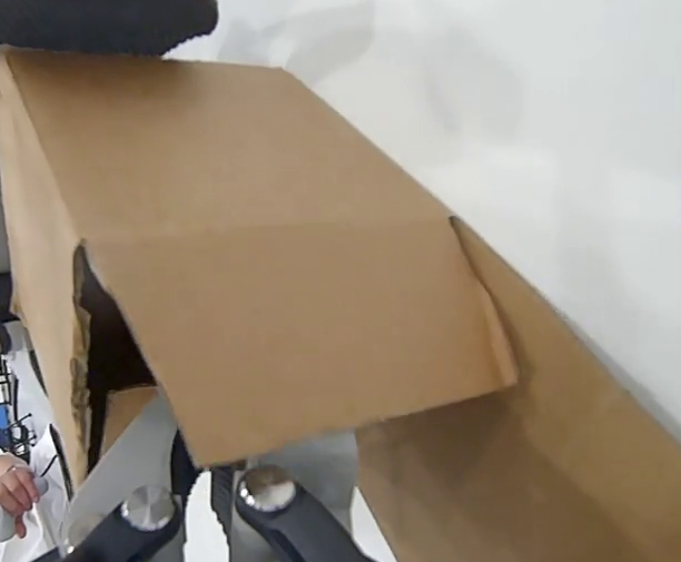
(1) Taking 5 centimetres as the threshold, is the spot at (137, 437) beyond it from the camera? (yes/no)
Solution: Yes.
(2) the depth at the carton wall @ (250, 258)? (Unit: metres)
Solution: ~0.091 metres.
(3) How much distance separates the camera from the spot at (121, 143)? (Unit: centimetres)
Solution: ~10.0 centimetres.
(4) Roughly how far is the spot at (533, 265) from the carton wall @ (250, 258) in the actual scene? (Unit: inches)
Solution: ~2.1 inches.
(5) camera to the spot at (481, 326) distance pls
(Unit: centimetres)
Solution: ~10.8 centimetres.
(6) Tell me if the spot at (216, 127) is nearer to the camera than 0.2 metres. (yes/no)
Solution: Yes.
